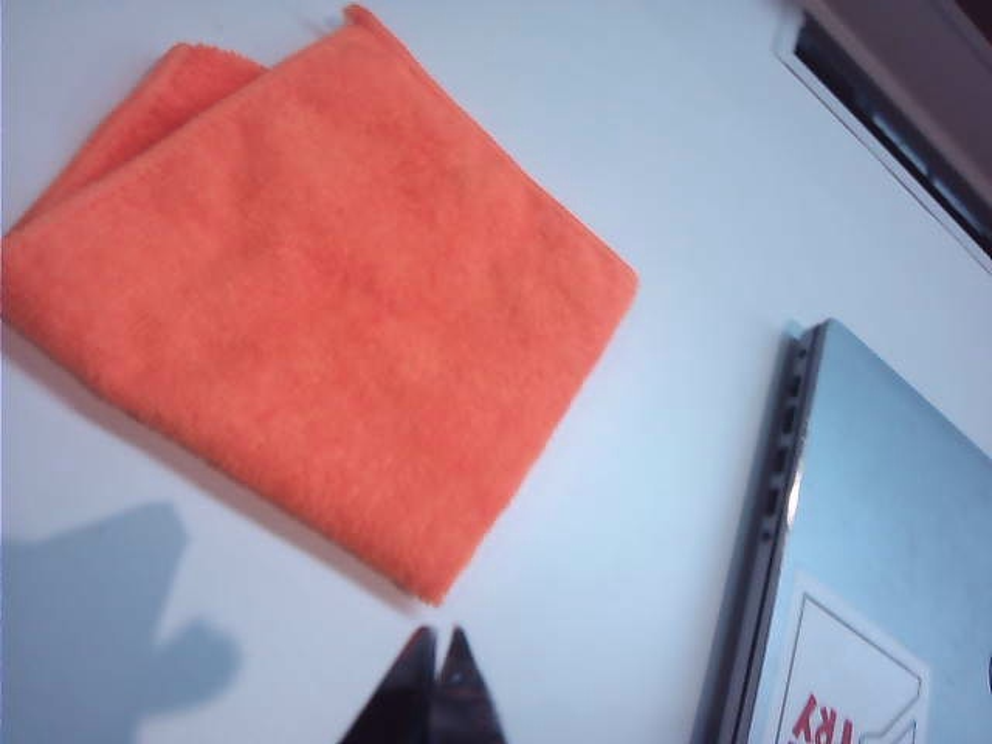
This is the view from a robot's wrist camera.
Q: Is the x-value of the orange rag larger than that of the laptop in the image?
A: no
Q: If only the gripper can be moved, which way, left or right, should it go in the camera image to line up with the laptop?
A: right
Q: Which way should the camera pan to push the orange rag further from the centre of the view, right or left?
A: right
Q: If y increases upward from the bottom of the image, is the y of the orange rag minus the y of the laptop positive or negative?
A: positive
